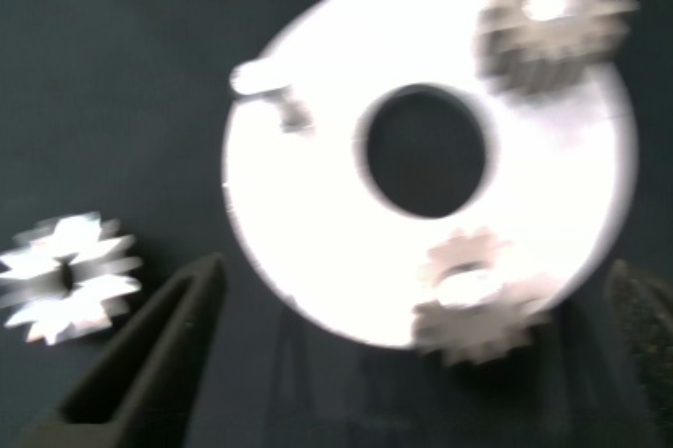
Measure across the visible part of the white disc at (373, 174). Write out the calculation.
Actual size ≈ 14.5 cm
Edge pixels: (225, 174), (633, 174)
Size in the image = 633 - 225 = 408 px
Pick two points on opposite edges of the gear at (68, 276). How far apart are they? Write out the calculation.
Actual size ≈ 4.1 cm
Edge pixels: (4, 295), (132, 258)
Size in the image = sqrt((132 - 4)^2 + (295 - 258)^2) = 133 px
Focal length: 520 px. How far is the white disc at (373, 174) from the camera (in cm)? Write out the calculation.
Distance from the camera = focal length * actual size / size in the image = 520 * 14.5 / 408 = 18.5 cm
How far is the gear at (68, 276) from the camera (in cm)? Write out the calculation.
Distance from the camera = focal length * actual size / size in the image = 520 * 4.1 / 133 = 16.0 cm
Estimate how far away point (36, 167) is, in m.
0.199
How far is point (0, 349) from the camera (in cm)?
19.2
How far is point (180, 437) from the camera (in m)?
0.097
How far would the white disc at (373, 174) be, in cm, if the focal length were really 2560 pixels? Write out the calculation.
Distance from the camera = focal length * actual size / size in the image = 2560 * 14.5 / 408 = 91.0 cm
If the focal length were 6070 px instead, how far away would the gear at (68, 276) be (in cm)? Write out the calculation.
Distance from the camera = focal length * actual size / size in the image = 6070 * 4.1 / 133 = 187.1 cm
